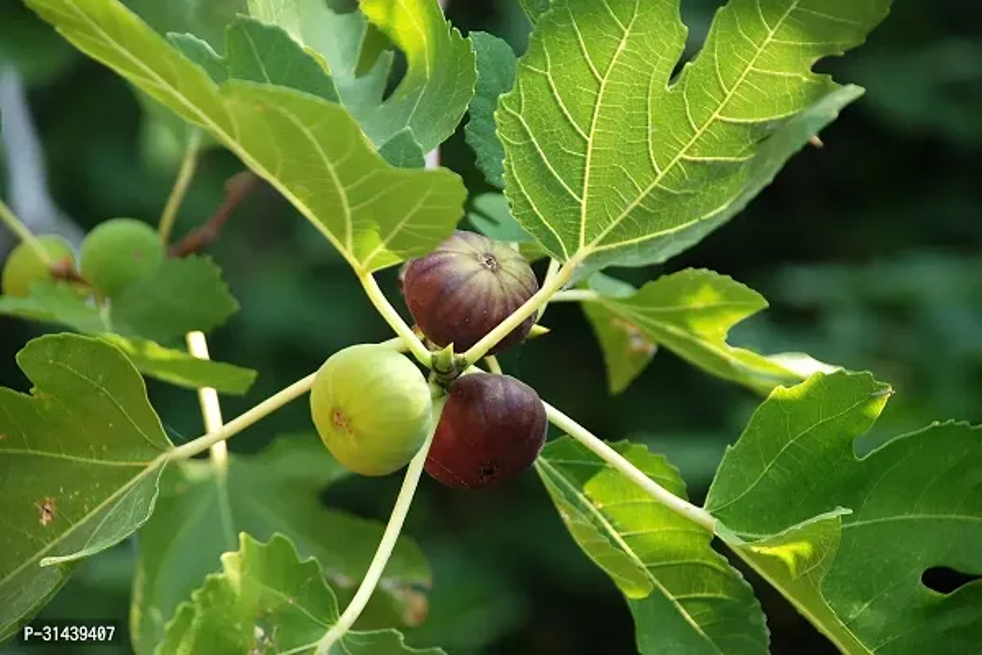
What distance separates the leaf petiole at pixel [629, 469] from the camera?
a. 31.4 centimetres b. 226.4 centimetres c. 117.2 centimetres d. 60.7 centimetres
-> d
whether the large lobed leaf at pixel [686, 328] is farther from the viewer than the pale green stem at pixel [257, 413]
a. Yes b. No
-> a
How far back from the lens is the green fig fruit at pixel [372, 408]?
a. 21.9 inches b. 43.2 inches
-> a
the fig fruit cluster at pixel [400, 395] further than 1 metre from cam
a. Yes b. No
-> b
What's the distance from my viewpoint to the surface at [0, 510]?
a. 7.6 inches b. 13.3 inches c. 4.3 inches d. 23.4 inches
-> d
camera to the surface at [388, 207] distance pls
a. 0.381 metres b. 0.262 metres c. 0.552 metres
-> c
